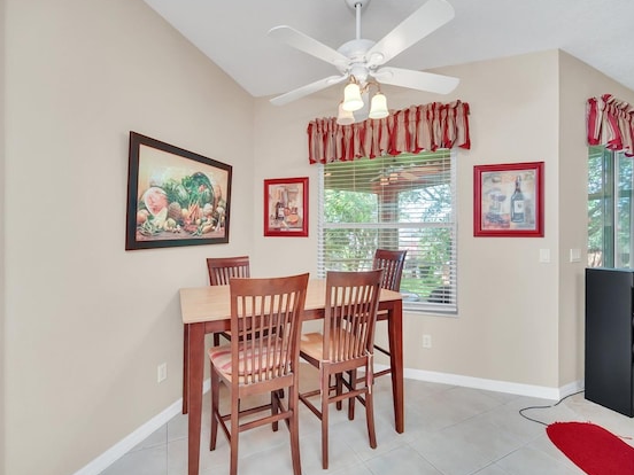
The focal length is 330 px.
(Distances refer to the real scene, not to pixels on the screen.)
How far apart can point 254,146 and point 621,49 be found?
321 centimetres

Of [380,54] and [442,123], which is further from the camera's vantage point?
[442,123]

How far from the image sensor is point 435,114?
2.81m

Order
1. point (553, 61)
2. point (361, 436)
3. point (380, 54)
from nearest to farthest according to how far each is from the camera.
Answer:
point (380, 54)
point (361, 436)
point (553, 61)

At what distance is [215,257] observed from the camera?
9.34 feet

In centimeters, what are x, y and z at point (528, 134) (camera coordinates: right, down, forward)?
(169, -83, 265)

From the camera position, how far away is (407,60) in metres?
2.75

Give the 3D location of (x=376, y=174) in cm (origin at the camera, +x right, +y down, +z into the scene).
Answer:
(57, -61, 319)

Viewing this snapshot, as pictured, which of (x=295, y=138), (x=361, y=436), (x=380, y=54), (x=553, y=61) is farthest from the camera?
(x=295, y=138)

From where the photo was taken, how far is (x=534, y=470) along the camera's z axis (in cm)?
181

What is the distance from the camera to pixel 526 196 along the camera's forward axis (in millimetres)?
2669

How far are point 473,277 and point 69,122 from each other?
301cm

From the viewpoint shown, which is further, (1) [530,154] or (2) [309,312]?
(1) [530,154]

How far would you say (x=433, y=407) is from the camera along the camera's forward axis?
2.47 metres

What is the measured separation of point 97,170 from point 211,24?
1327mm

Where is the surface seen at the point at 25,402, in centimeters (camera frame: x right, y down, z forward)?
(-130, 73, 141)

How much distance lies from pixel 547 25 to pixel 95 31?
9.43 ft

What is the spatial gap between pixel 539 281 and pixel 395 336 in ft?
4.51

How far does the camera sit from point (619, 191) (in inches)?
138

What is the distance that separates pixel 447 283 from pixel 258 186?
2.10 metres

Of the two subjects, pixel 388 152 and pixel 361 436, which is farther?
pixel 388 152

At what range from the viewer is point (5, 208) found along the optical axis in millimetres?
1313

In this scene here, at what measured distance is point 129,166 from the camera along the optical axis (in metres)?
1.94
